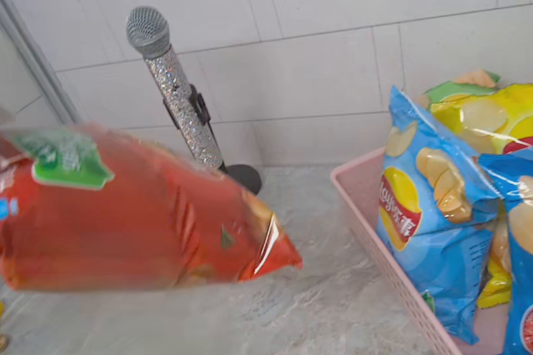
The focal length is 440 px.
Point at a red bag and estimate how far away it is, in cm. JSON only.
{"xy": [93, 212], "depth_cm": 19.1}
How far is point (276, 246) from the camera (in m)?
0.26
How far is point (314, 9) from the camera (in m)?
0.61
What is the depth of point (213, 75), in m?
0.73
